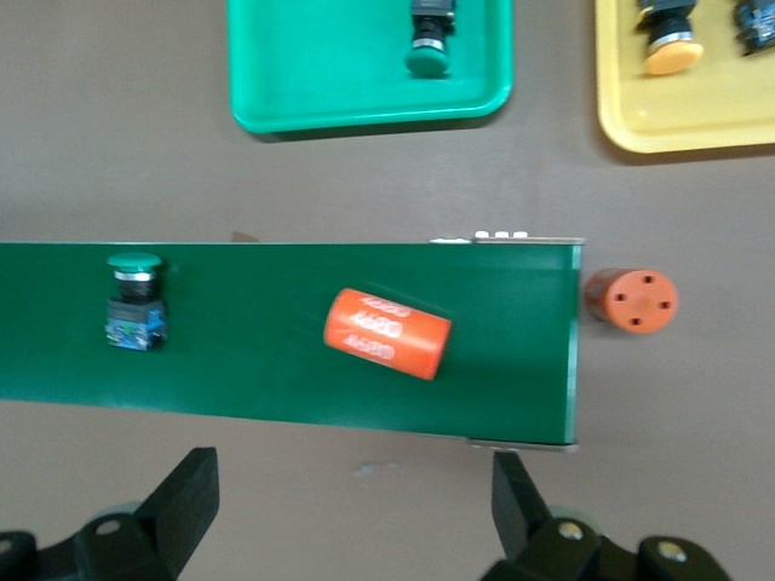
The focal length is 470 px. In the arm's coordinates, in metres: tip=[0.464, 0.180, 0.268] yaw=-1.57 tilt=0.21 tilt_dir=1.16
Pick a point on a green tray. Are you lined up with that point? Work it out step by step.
Green tray: pixel (316, 65)
Spot straight below the gripper: (421, 368)
Offset right in the picture: about -0.107 m
Offset up in the picture: about 0.264 m
Picture right, in the arm's axes = (cos(yaw), sin(yaw)) = (cos(-1.57), sin(-1.57)) = (0.001, -1.000)
Picture up, in the arm's axes = (-sin(yaw), cos(yaw)) = (1.000, 0.001)
Move = offset right * picture right + offset up * picture up = -0.107 * (0.001, -1.000) + 0.264 * (1.000, 0.001) = (0.264, 0.107) m
Goal = tip + move = (0.464, 0.180) + (0.264, 0.107) = (0.728, 0.287) m
Length of the move = sqrt(0.264^2 + 0.107^2) = 0.285 m
Lined up (within 0.02 m)? 0.285 >= 0.02, so no
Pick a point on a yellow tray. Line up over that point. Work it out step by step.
Yellow tray: pixel (715, 103)
Spot straight below the gripper: (421, 368)
Offset right in the picture: about 0.231 m
Offset up in the picture: about 0.204 m
Picture right, in the arm's axes = (cos(yaw), sin(yaw)) = (cos(-1.57), sin(-1.57)) = (0.001, -1.000)
Picture up, in the arm's axes = (-sin(yaw), cos(yaw)) = (1.000, 0.001)
Move = offset right * picture right + offset up * picture up = 0.231 * (0.001, -1.000) + 0.204 * (1.000, 0.001) = (0.204, -0.231) m
Goal = tip + move = (0.464, 0.180) + (0.204, -0.231) = (0.668, -0.051) m
Length of the move = sqrt(0.204^2 + (-0.231)^2) = 0.308 m
Lined up before the move (within 0.02 m)? 0.308 >= 0.02, so no
